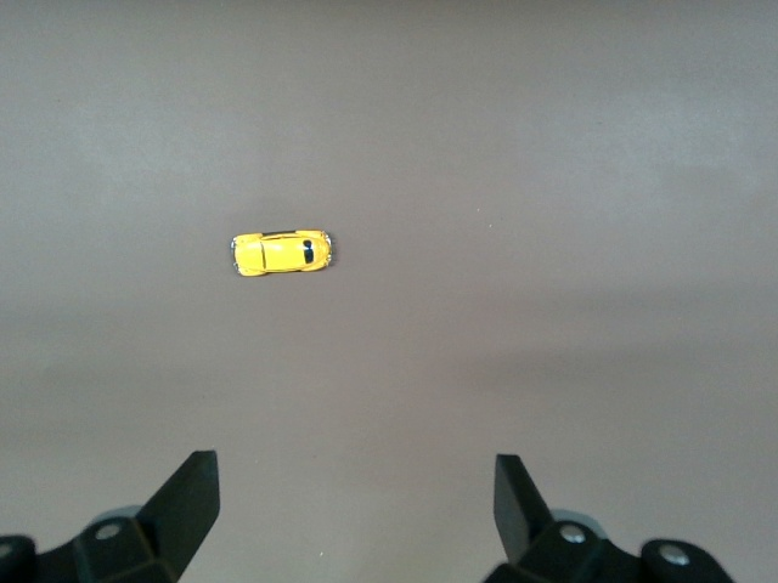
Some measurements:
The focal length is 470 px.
What's the grasp width for the yellow beetle car at (280, 252)? (in m) No need to be exact. Tell me briefly.
=> I'd put it at 0.04 m.
What's the overall length of the yellow beetle car at (280, 252)? (in m) No need to be exact. Tell me briefly.
=> Roughly 0.11 m.
Estimate depth: the yellow beetle car at (280, 252). (in m) No need to be exact. Tell me briefly.
=> About 0.51 m from the camera.
